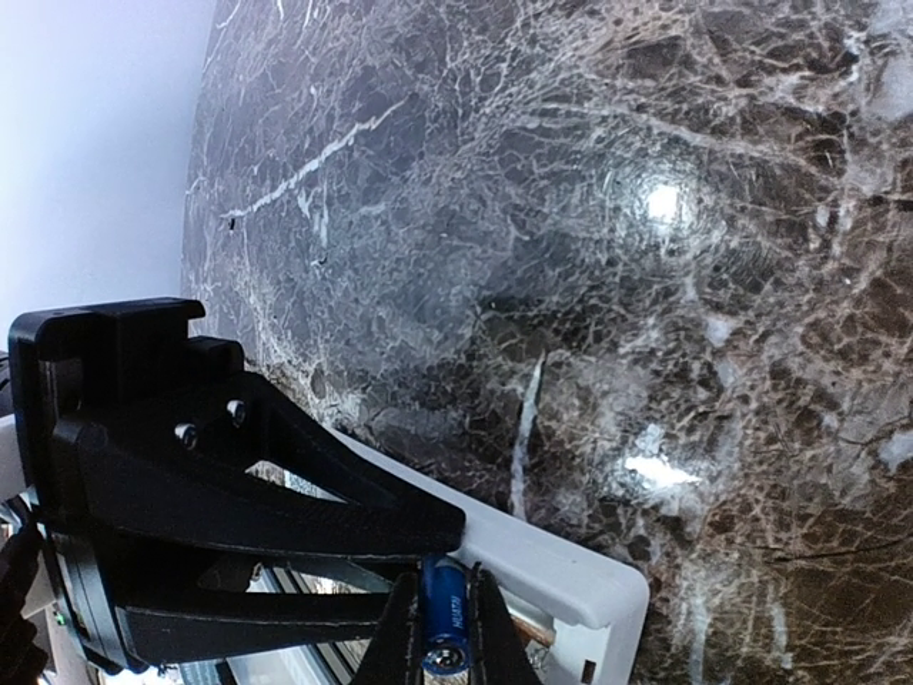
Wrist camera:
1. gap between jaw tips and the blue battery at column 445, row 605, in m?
Roughly 0.01 m
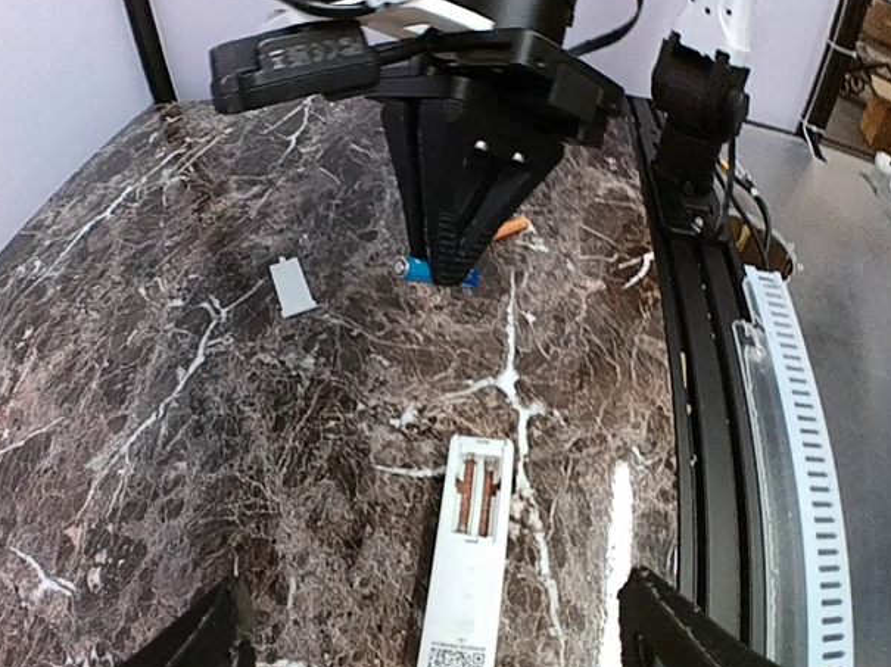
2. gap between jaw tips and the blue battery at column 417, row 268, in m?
Roughly 0.15 m
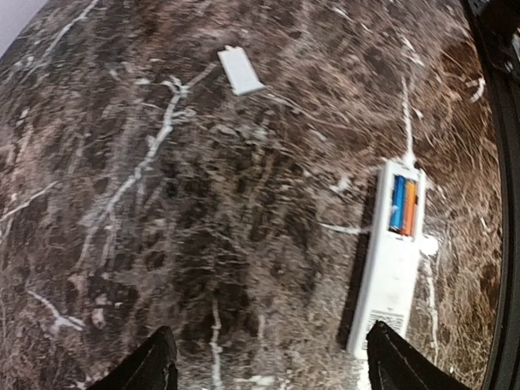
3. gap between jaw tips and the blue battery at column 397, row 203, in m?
Roughly 0.15 m
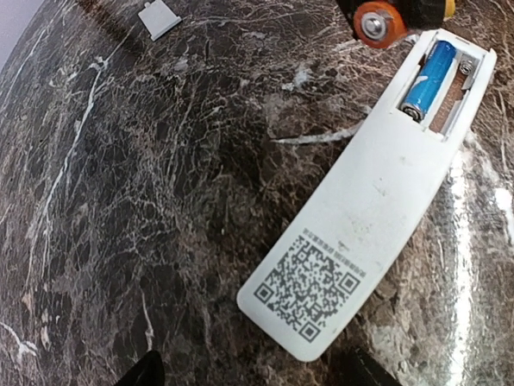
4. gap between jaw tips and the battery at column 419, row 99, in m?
Roughly 0.11 m
